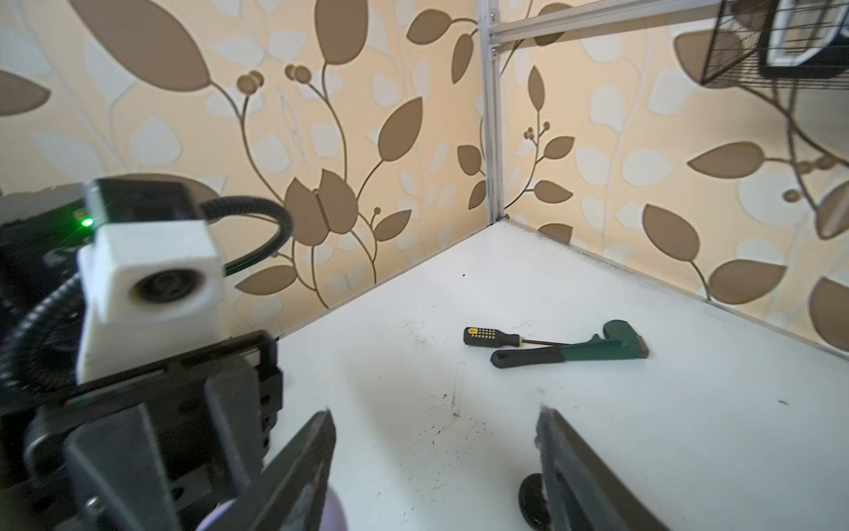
Prompt: Please find the distance between the wrench at x=574, y=352 and the gripper's fingertips.
[a] 25.4 inches
[b] 10.6 inches
[c] 16.4 inches
Response: [c] 16.4 inches

Prompt: Which way, and how far, should the hand shift sideways to be centered on the screwdriver at x=487, y=337?
[a] 3.5 inches to the right
[b] 3.5 inches to the left
Response: [a] 3.5 inches to the right

Prompt: How far ahead along the tool axis is the screwdriver at x=487, y=337 from the TCP?
[a] 46.9 inches
[b] 12.3 inches
[c] 24.0 inches
[d] 6.3 inches
Response: [b] 12.3 inches

